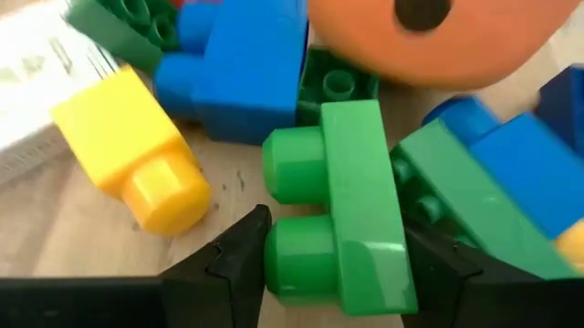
[request] Would tapping the yellow block seen at [130, 148] from the right move it closer to the middle of the image?
[reply] no
[request] If a loop walks image rows from top to bottom, which of the yellow block seen at [130, 148] or the green two-stud block seen at [129, 25] does it hit last?
[reply] the yellow block
